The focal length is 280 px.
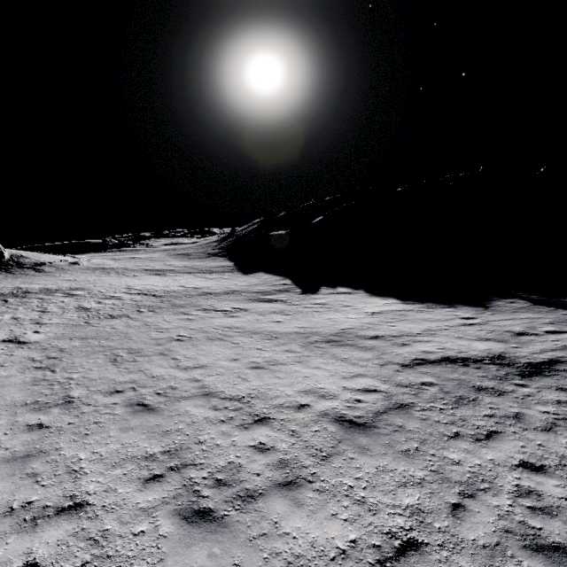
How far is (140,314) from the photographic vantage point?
1786cm

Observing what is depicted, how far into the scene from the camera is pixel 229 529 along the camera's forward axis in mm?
4828

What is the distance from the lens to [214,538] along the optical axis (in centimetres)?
468

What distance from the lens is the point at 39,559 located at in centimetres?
434

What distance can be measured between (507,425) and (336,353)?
19.6ft

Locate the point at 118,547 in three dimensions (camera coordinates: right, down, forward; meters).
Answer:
(-2.64, 4.21, 4.53)

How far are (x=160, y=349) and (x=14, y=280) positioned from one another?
90.7 feet

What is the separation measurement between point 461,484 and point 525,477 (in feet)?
4.64

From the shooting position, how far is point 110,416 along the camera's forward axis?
25.5 feet

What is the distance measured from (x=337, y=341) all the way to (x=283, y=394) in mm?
5107

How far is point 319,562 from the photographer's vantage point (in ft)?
14.3

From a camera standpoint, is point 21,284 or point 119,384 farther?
point 21,284

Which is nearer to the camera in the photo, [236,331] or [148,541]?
[148,541]

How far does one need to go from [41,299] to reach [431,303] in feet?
90.9

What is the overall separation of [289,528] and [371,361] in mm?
7327

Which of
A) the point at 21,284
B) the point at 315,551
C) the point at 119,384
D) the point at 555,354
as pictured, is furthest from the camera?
the point at 21,284

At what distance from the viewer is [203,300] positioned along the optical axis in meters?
22.0

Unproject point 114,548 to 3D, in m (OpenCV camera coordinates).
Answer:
(-2.68, 4.22, 4.51)

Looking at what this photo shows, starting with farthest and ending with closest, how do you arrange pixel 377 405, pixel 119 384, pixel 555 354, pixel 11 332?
pixel 11 332 > pixel 555 354 > pixel 119 384 > pixel 377 405

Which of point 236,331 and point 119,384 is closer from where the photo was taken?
point 119,384

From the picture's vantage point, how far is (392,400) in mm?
8688

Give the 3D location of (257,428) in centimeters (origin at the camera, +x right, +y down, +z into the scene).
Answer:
(-68, 378, 740)

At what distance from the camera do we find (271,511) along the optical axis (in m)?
5.15
